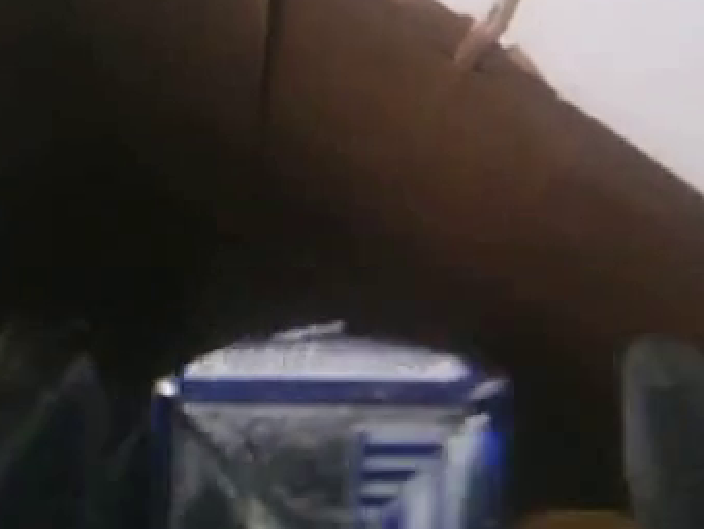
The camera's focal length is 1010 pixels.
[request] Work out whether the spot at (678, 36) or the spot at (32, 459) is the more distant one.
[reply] the spot at (678, 36)
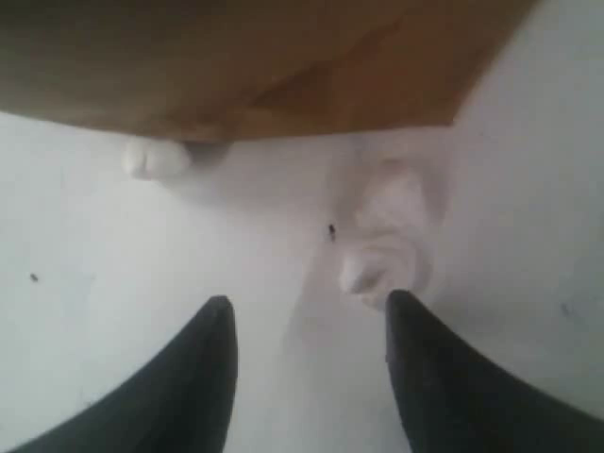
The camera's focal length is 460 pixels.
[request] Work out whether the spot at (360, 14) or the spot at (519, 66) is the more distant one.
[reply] the spot at (519, 66)
